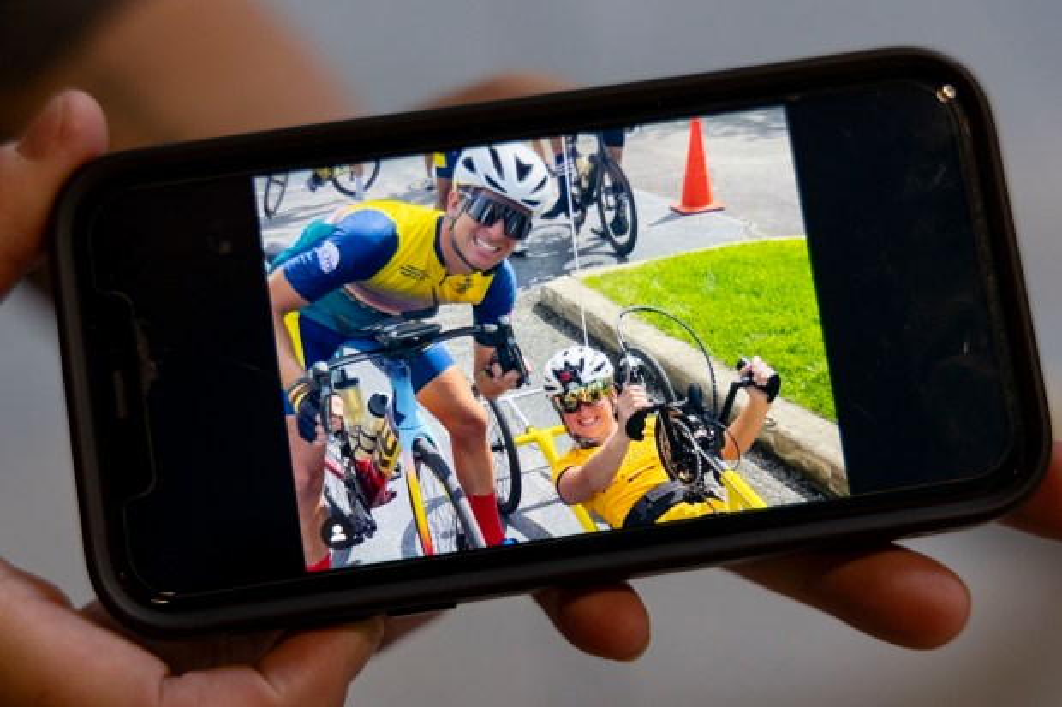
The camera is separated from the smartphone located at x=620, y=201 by 9 inches.
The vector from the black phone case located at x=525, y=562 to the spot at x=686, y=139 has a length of 3 inches.
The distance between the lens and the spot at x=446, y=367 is 10 inches.
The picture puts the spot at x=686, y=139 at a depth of 10 inches.
